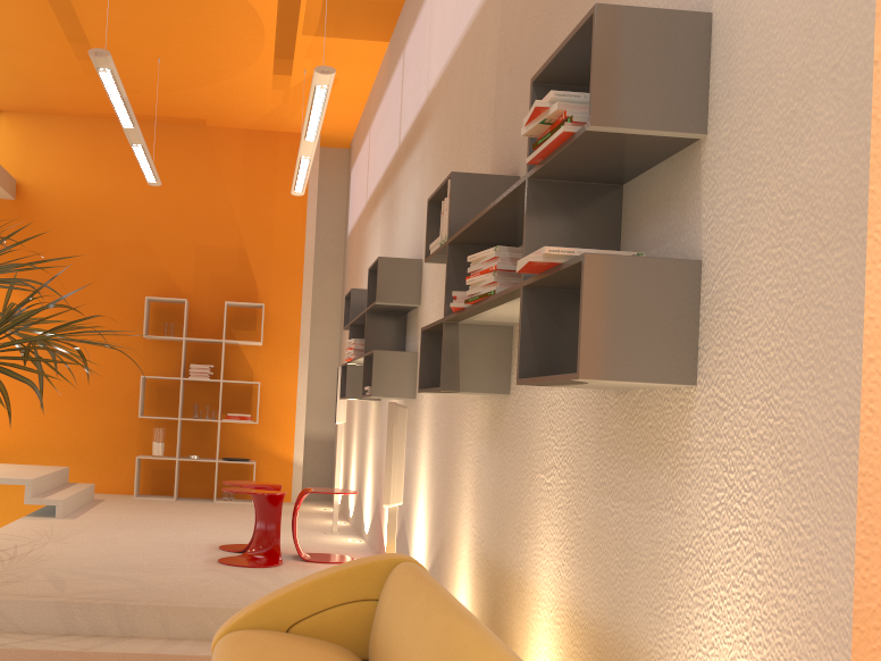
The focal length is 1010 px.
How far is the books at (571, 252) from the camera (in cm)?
234.5
